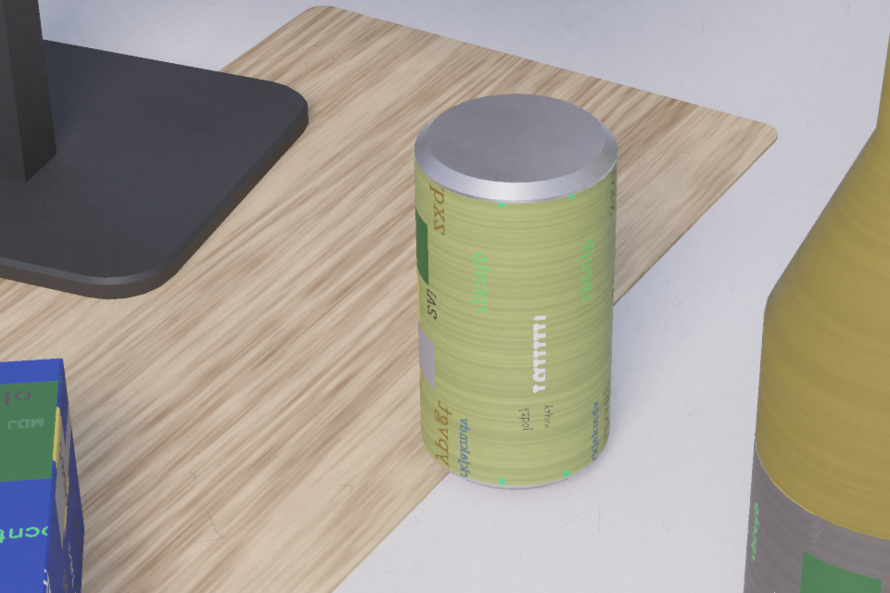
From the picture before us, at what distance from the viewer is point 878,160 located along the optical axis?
1.747 ft

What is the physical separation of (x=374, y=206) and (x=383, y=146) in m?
0.048

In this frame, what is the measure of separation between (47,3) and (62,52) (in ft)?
0.249

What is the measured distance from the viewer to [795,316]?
21.69 inches

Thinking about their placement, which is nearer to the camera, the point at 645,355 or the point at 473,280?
the point at 473,280

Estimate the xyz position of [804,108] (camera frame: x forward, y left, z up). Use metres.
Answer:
(1.032, -0.156, 0.082)

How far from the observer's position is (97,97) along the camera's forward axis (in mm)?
1025

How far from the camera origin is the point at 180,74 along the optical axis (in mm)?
1042

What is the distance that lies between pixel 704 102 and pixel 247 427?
0.981ft

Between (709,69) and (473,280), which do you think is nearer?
(473,280)

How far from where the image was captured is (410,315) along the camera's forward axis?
900 mm

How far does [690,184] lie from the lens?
3.205 ft

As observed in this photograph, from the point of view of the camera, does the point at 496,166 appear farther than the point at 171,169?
No

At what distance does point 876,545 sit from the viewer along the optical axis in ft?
1.823

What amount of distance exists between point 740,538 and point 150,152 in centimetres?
32.7

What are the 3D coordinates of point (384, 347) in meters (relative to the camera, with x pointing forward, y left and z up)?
(0.882, 0.023, -0.019)

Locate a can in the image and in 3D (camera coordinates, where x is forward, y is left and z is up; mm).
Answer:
(515, 288), at (760, -23, 3)

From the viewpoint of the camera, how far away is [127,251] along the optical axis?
922mm
